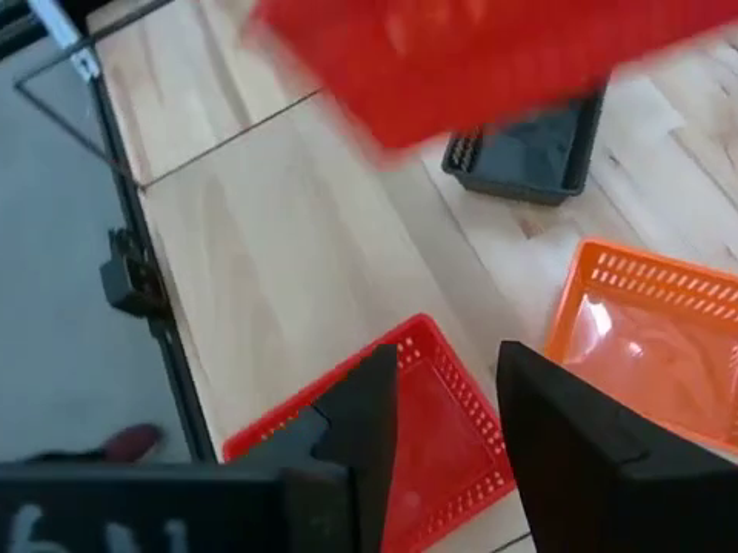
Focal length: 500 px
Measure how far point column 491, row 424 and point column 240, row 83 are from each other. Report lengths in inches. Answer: Somewhere around 18.1 in.
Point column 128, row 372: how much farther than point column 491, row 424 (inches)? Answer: 48.2 in.
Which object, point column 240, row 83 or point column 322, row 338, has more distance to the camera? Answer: Farther: point column 240, row 83
